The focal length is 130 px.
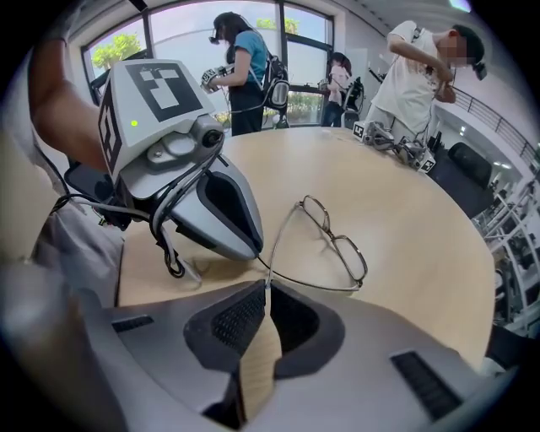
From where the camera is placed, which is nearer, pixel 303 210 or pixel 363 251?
pixel 363 251

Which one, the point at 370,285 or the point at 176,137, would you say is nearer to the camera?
the point at 176,137

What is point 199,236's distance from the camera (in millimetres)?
95

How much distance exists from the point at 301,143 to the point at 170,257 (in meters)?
0.476

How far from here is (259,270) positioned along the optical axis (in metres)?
0.154

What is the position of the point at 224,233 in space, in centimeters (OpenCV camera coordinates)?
(-3.8, 1.4, 10.6)

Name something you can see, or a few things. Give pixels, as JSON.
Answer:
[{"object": "glasses", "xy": [332, 239]}]

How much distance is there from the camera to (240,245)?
0.373 feet

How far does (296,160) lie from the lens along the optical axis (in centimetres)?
32.7

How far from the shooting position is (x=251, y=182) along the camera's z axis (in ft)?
0.894

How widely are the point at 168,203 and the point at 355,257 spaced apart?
218mm

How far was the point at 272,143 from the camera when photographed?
0.413 m

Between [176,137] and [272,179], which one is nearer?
[176,137]

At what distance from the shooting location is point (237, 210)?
138 millimetres

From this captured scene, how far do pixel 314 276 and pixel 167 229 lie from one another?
0.256m

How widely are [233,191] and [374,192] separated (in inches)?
11.68

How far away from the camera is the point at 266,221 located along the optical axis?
0.668 feet

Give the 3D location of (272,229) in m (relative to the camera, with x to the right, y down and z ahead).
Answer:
(0.006, 0.020, 0.192)
